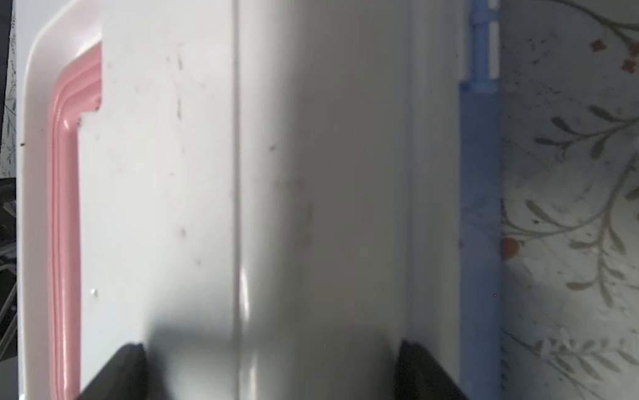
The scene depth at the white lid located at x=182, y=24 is 7 centimeters.
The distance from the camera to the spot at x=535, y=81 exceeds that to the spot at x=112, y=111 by 6 centimeters.
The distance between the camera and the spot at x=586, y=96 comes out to 15 centimeters.
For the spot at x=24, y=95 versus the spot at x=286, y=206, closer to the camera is the spot at x=286, y=206.
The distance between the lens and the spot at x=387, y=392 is 10 centimeters.
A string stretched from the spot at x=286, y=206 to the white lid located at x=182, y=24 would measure 4 centimeters.
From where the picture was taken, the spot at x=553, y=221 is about 16 centimeters away.
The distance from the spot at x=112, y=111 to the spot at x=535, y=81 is 14 centimeters.
